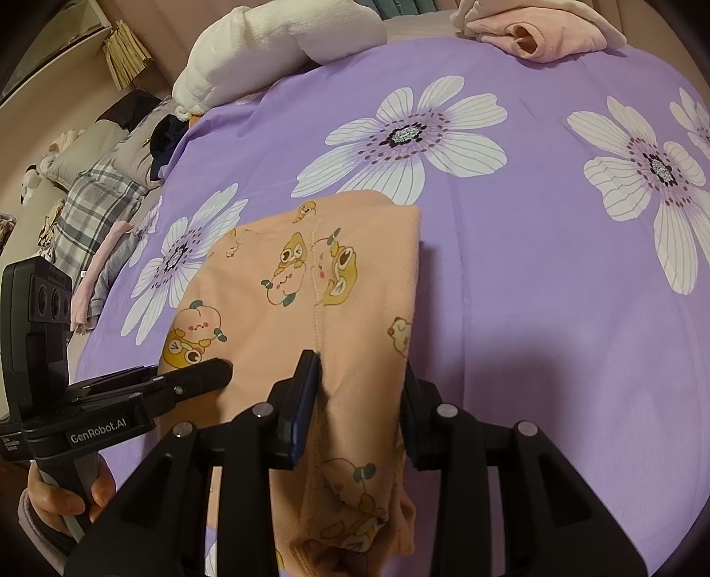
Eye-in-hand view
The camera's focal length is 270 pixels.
### What is the direct line distance between the point at (282, 305) and the point at (313, 476) (millimeters)? A rough figure will do.
96 millimetres

### the point at (430, 239) further from lens than the point at (313, 476)
(yes/no)
yes

### Tell me the distance between the point at (267, 456) and the point at (439, 235). In millimeters, please. A rough figure will do.
160 millimetres

### Which of the point at (556, 401) or the point at (267, 456) is the shorter distance from the camera?
the point at (267, 456)

### Which is more close to camera, the point at (439, 235) or the point at (425, 370)?
the point at (425, 370)

### Find the real distance, not the image one, between the point at (556, 401) and the point at (430, 239). In millimeters, please. A rough figure will do.
126 millimetres

### Determine whether the point at (282, 305) is positioned at a distance of less than 200 millimetres from the camera. (yes/no)
yes

